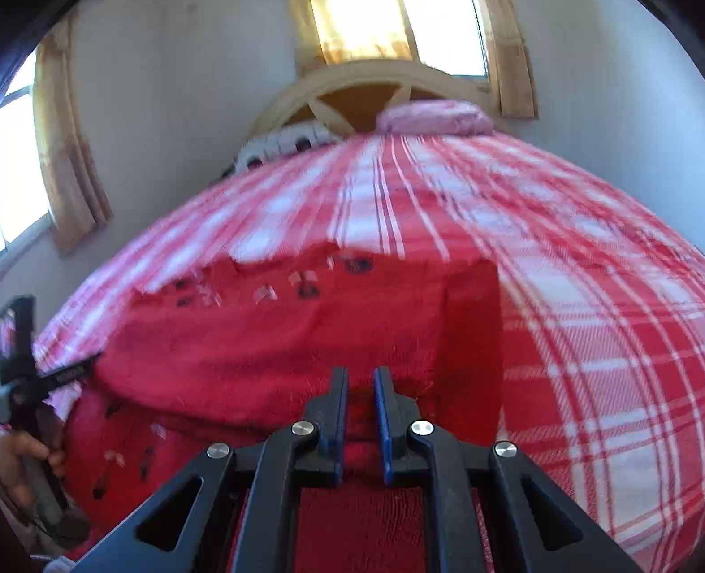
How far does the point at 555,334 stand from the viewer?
0.142 meters

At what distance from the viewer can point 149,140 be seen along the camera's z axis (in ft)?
4.448

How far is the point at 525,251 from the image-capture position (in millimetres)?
232

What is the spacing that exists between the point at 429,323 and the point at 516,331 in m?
0.066

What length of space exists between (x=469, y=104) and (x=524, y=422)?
1.636 metres

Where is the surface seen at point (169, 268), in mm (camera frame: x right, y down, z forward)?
(-320, -36, 405)

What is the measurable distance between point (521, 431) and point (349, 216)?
0.356 m

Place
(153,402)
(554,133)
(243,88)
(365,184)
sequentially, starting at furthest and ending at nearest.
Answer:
(243,88) → (554,133) → (365,184) → (153,402)

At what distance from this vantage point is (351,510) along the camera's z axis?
3.53 inches

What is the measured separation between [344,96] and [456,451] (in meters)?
1.890

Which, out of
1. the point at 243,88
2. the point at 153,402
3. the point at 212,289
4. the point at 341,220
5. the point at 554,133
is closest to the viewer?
the point at 153,402

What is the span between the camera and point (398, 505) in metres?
0.087

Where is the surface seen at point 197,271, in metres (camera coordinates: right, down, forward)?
(-0.207, -0.023, 0.328)

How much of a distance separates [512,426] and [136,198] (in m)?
2.042

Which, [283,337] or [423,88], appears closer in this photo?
[283,337]

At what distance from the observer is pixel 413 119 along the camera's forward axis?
3.686 ft

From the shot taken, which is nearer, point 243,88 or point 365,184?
point 365,184

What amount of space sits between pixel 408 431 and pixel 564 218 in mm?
392

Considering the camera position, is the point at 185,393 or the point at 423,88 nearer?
the point at 185,393

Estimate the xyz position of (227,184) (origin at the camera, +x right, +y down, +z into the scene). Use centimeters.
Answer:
(-53.1, -43.7, 103.2)

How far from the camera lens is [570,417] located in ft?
0.324

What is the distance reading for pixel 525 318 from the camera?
0.160m

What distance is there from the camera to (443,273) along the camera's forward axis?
0.632 feet
